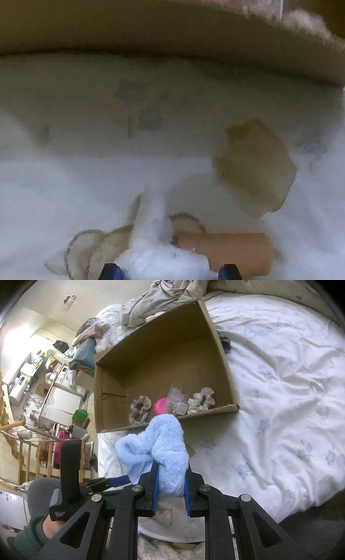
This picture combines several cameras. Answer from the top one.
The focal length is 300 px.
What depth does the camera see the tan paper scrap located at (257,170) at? It's 6.1 inches away.
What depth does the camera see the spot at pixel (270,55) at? It's 5.3 inches away.
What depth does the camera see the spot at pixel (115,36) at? It's 4.6 inches away.
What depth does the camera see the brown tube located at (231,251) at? It's 5.4 inches away.
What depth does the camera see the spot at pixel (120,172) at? It's 5.6 inches away.
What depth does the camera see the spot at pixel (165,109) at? It's 6.2 inches away.
